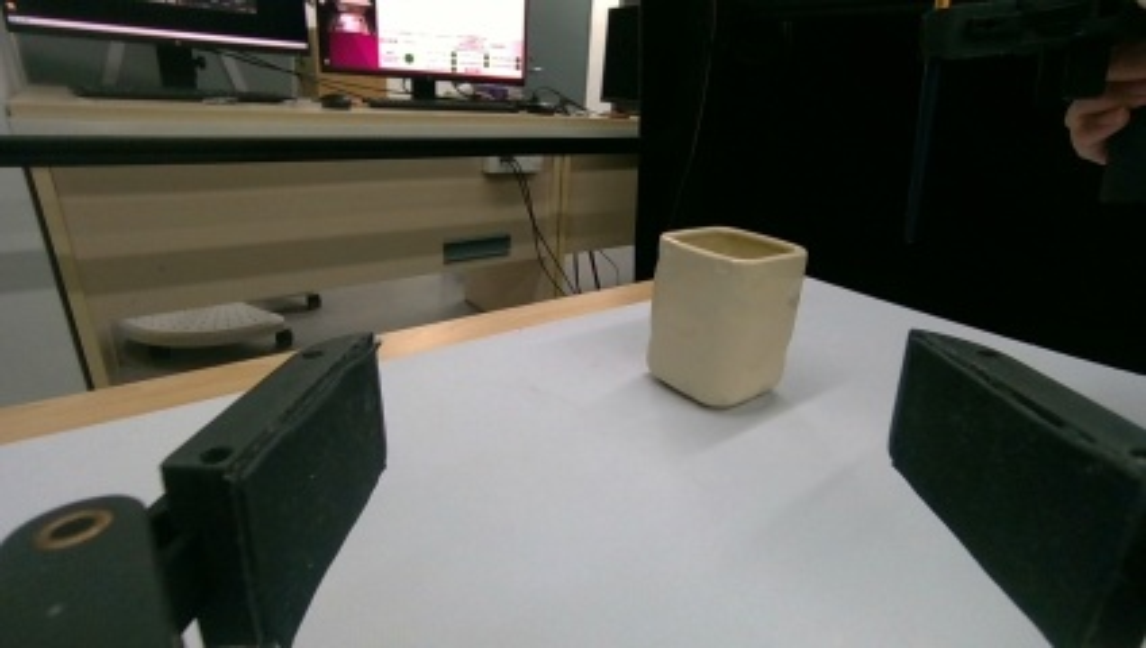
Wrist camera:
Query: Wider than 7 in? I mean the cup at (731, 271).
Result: no
